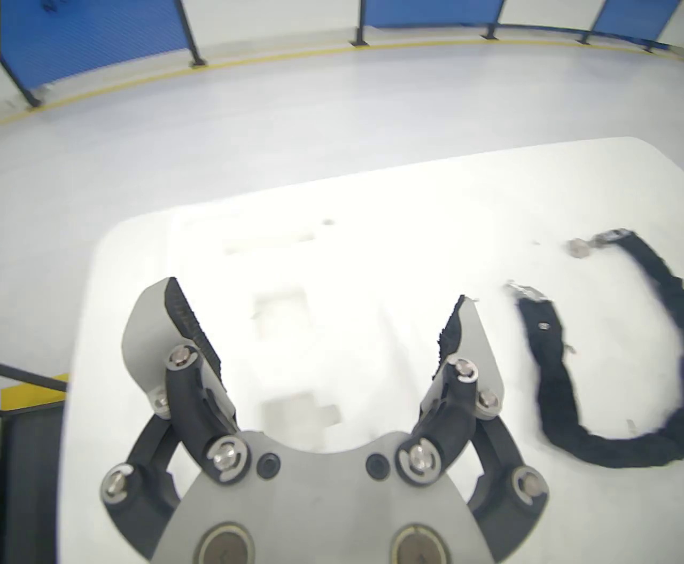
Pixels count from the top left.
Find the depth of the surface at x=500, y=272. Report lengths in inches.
I'd say 11.2 inches.
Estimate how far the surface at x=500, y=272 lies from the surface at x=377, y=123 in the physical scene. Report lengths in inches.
About 63.4 inches, straight-line.
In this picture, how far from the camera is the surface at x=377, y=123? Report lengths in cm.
Looks like 155.1 centimeters.
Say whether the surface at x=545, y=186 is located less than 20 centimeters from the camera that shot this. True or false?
false
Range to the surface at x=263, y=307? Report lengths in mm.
Looks like 235 millimeters.
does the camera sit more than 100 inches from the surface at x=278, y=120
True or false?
false
